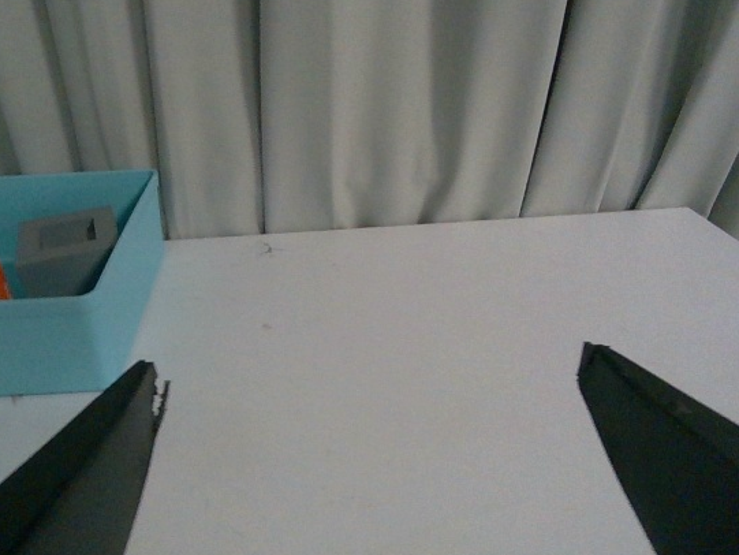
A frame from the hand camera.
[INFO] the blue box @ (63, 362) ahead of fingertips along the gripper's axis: 25.3 cm.
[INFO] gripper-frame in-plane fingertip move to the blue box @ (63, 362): Left by 20.2 cm / down by 23.3 cm.
